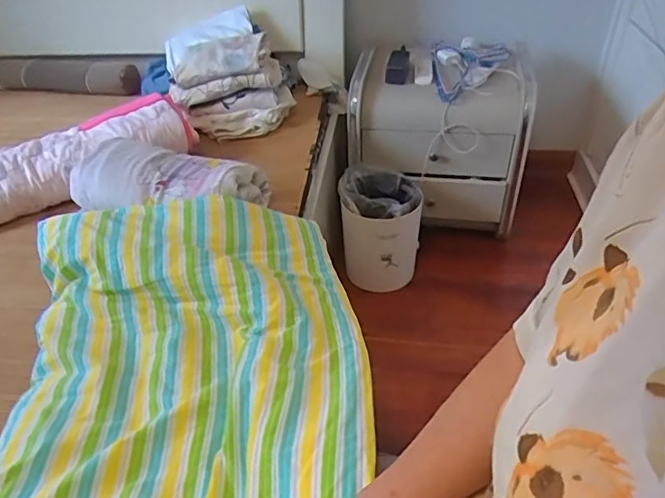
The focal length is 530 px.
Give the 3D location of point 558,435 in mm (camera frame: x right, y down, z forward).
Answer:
(108, 90, 263)

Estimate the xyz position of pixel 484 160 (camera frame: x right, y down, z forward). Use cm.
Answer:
(41.5, -24.2, 149.0)

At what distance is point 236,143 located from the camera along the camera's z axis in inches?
55.28

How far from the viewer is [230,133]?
1.416 meters

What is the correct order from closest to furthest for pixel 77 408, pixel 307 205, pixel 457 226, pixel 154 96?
pixel 77 408 → pixel 307 205 → pixel 154 96 → pixel 457 226

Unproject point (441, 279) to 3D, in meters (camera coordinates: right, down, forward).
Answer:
(0.310, 0.086, 1.538)

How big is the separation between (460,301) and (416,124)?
0.497 meters

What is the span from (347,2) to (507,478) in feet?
5.339

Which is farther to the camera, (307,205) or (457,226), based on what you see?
(457,226)

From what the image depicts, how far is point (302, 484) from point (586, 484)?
0.362 m

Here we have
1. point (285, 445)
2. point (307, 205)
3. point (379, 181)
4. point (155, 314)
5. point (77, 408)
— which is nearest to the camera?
point (285, 445)

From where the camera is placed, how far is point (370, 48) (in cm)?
170.5

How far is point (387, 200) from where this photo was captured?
1.351 metres

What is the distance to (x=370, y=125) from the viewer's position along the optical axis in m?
1.492

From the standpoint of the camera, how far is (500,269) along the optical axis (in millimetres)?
1551

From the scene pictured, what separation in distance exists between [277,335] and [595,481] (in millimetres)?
554

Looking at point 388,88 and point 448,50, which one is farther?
point 448,50

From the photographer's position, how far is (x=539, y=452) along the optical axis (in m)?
0.268

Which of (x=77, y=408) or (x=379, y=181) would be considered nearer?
(x=77, y=408)

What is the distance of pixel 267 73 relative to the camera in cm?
137.5

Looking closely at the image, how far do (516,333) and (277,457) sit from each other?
0.289 meters

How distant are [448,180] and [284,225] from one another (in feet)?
2.242

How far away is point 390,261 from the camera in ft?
4.704
